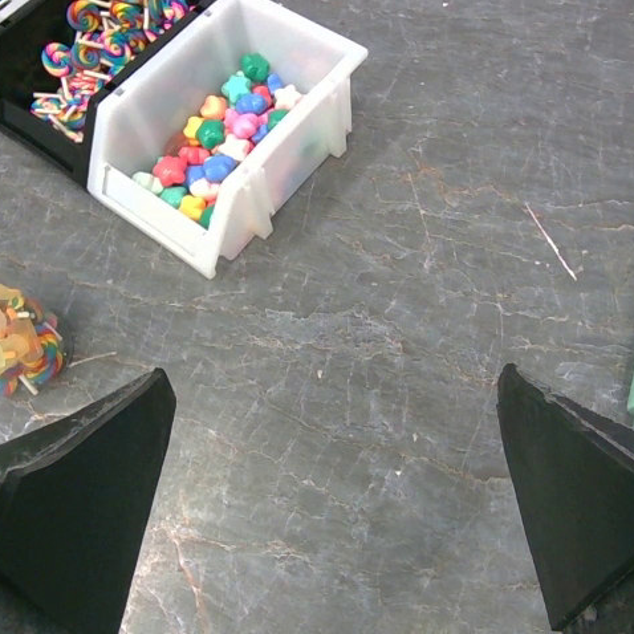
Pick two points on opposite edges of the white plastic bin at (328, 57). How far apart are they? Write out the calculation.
Physical span: about 13.0 cm
Edge pixels: (155, 56), (299, 186)
Apparent span = sqrt((299 - 155)^2 + (186 - 56)^2) = 194 px
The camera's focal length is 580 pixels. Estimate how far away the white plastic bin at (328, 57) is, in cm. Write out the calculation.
Distance from the camera = focal length * physical span / apparent span = 580 * 13.0 / 194 = 38.9 cm
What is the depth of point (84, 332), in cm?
39.6
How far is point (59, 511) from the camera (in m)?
0.089
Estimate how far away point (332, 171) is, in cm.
44.0
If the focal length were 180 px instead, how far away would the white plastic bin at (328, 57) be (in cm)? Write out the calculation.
Distance from the camera = focal length * physical span / apparent span = 180 * 13.0 / 194 = 12.1 cm
